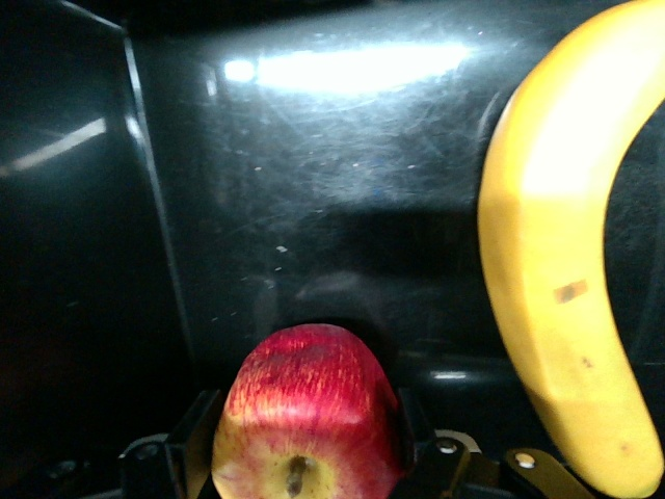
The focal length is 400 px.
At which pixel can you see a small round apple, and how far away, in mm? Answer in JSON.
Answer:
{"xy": [308, 414], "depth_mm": 128}

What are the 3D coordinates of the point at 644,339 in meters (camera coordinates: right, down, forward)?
(0.132, 0.036, 0.170)

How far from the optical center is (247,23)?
15.7 centimetres

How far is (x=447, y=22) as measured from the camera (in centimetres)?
14.9

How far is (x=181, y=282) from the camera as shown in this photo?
0.624 ft

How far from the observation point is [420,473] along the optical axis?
0.10m

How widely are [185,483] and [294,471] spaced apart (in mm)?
35

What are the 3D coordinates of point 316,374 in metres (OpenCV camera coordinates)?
(-0.007, 0.041, 0.138)

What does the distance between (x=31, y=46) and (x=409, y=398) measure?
6.64 inches

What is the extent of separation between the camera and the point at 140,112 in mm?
169

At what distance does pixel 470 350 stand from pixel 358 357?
0.197ft

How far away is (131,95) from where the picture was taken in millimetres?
166

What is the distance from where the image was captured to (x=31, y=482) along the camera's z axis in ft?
0.32

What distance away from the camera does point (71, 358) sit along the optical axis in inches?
5.21

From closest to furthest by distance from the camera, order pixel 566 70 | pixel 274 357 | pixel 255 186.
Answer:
pixel 566 70
pixel 274 357
pixel 255 186

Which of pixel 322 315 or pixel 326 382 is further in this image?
pixel 322 315

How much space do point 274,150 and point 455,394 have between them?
138 mm

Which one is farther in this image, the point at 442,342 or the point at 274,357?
the point at 442,342
